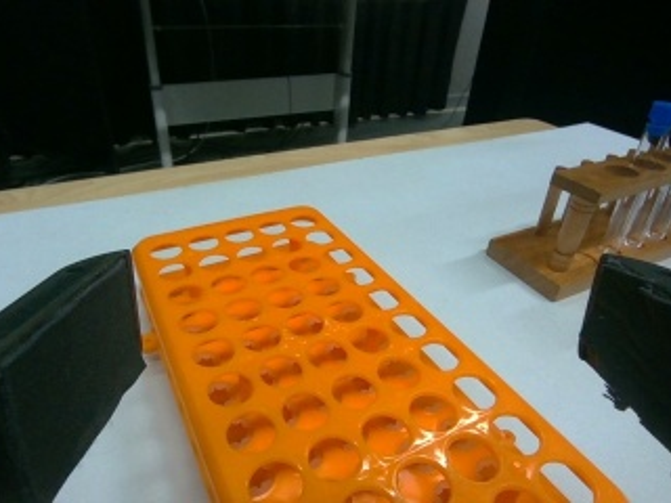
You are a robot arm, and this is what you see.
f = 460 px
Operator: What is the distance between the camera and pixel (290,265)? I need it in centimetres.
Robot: 26.2cm
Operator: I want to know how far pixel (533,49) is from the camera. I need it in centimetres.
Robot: 135.0cm
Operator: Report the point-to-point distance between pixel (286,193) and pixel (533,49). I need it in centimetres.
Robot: 122.9cm
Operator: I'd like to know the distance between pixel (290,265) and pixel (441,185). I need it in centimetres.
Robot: 26.5cm
